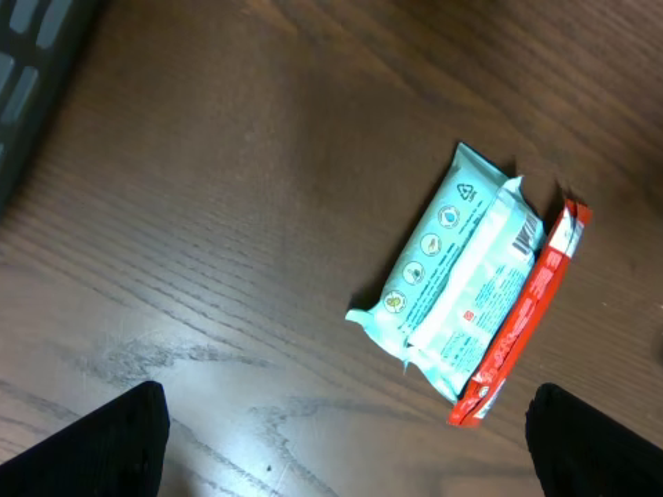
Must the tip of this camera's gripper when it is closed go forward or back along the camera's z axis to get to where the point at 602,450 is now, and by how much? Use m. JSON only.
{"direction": "back", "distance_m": 0.026}

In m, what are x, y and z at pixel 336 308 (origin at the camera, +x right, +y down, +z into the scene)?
(0.003, 0.036, 0.272)

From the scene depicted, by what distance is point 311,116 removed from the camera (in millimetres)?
259

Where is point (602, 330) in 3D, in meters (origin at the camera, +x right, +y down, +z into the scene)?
(0.180, 0.055, 0.290)

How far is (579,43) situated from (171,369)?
0.316m

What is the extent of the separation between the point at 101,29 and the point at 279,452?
264mm

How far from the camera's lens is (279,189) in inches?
10.30

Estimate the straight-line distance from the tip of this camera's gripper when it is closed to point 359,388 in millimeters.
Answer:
191

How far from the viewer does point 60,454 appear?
0.065 meters

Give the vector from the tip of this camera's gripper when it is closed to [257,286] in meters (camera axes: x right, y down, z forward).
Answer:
(-0.045, -0.011, 0.171)

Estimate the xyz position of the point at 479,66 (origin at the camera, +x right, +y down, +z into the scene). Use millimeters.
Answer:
(89, -109, 265)

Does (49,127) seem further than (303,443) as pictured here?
No

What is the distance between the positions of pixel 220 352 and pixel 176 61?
0.168 m

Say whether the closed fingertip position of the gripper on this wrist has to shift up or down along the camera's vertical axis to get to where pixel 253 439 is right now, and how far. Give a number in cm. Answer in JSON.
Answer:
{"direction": "down", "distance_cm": 8.3}

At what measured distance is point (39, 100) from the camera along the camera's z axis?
0.220 meters

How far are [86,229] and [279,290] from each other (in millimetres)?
113

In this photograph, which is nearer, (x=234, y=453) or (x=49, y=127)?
(x=49, y=127)

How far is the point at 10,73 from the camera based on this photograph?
18.1 cm

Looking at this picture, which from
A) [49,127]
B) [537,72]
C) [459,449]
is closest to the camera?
[49,127]

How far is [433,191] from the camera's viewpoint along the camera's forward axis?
270 millimetres

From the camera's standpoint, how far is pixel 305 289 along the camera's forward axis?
0.882 feet

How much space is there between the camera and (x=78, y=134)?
0.249 meters

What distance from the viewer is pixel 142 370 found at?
26.5cm

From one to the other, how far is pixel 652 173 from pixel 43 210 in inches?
14.56

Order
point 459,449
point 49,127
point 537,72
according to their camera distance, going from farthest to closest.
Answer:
point 459,449
point 537,72
point 49,127

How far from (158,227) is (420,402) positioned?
19.2cm

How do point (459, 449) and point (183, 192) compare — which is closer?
point (183, 192)
